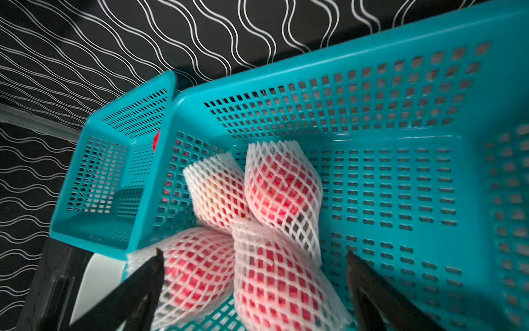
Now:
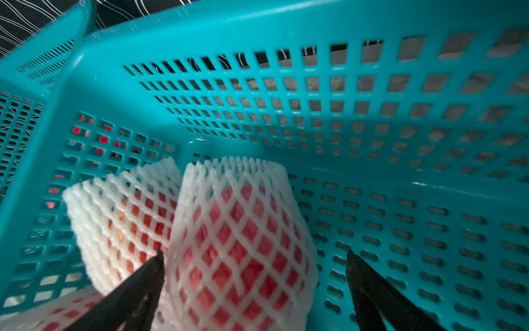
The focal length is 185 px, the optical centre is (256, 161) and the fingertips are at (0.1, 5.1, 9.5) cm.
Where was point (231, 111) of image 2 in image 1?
[264, 117]
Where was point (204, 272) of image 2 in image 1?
[263, 193]
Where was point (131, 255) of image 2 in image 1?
[223, 195]
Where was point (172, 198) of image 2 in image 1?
[234, 170]
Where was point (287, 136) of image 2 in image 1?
[296, 126]
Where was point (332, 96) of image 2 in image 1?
[315, 100]
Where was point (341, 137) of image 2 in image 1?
[325, 121]
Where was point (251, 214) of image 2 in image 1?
[282, 166]
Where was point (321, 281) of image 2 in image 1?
[329, 204]
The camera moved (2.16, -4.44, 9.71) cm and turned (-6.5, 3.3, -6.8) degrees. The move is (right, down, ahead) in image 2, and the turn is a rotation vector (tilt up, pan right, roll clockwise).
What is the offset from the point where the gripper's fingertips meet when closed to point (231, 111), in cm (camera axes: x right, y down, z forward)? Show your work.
Match in image 1: (264, 117)
Lens distortion: small
Corrected for the turn = (264, 117) rotated by (6.5, -3.3, 6.8) degrees = (260, 95)
Parallax in x = 260 - 231 = 29 px
Pixels from centre = 260 - 256 = 4 px
Depth = (focal length * move right - pixels from centre * move ahead) / parallax = (185 * 2.16 - 4 * 9.71) / 29 = (399.6 - 38.84) / 29 = 360.76 / 29 = 12.4 cm
Right of the camera ≈ -1.7 cm
Down from the camera ≈ -3.2 cm
Offset = (right, down, depth) - fingertips = (-1.7, -3.2, 12.4) - (0.1, 5.1, 9.5) = (-1.8, -8.3, 2.9) cm
Between the fingers? no
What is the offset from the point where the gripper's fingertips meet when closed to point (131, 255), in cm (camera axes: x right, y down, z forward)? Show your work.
Match in image 1: (223, 195)
Lens distortion: small
Corrected for the turn = (223, 195) rotated by (6.5, -3.3, 6.8) degrees = (210, 169)
Parallax in y = 169 - 255 = -86 px
Pixels from centre = 169 - 161 = 8 px
Depth = (focal length * move down - pixels from centre * move ahead) / parallax = (185 * (-4.44) - 8 * 9.71) / (-86) = (-821.4 - 77.68) / (-86) = -899.08 / (-86) = 10.5 cm
Right of the camera ≈ -7.1 cm
Down from the camera ≈ 5.0 cm
Offset = (right, down, depth) - fingertips = (-7.1, 5.0, 10.5) - (0.1, 5.1, 9.5) = (-7.2, -0.1, 1.0) cm
Between the fingers? no
